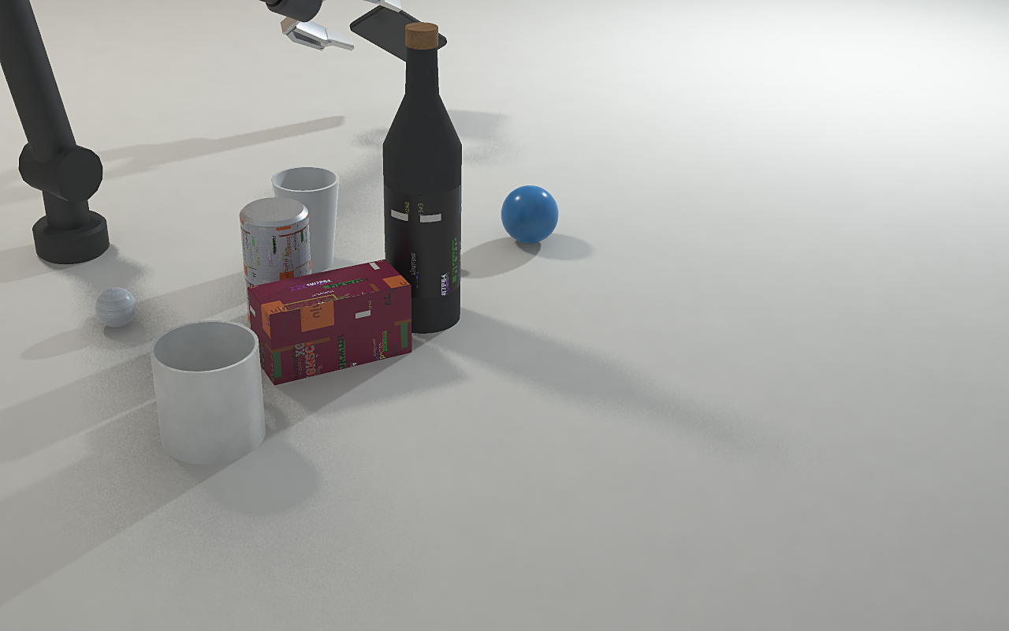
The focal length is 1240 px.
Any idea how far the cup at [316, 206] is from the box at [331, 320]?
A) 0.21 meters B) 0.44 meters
A
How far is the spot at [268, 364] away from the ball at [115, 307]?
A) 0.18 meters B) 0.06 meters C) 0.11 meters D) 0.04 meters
A
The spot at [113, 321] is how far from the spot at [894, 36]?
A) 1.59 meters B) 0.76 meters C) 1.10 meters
A
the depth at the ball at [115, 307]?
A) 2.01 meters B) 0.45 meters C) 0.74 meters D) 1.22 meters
D
